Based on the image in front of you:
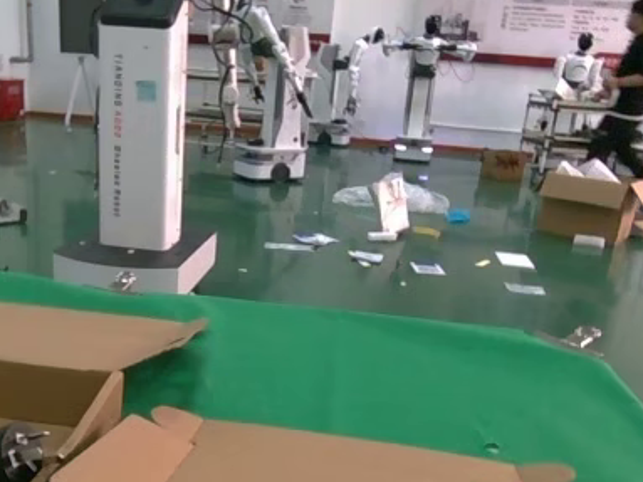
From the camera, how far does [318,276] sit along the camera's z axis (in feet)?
11.175

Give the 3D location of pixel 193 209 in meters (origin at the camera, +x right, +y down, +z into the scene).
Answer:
(-0.889, -0.218, 4.546)

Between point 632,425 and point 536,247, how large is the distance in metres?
3.968

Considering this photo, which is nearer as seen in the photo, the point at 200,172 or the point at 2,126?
the point at 200,172

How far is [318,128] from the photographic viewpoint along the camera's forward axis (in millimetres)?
6989

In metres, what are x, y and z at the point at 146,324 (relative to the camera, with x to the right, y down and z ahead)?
(-0.184, 0.088, 0.674)

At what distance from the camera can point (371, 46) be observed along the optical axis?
678.0cm

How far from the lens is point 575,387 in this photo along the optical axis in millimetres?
651

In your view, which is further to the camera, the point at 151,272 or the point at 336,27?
the point at 336,27

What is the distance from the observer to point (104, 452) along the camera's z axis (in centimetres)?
37.1

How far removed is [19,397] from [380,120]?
659.9cm

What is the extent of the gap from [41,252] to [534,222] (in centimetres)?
351.7

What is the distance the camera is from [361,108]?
6902 millimetres

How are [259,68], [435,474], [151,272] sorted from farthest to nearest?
[259,68]
[151,272]
[435,474]

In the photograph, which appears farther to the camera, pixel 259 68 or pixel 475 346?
pixel 259 68

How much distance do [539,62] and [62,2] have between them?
477.7 cm

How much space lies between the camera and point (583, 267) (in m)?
4.062

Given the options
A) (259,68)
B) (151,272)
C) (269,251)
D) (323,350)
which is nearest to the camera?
(323,350)

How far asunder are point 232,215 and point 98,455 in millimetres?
4115

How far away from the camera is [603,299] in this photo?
349.8 cm

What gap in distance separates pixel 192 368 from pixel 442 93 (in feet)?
21.372

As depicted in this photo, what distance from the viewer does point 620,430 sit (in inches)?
22.63

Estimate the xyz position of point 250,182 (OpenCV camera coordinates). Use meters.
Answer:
(-0.597, -0.484, 5.535)
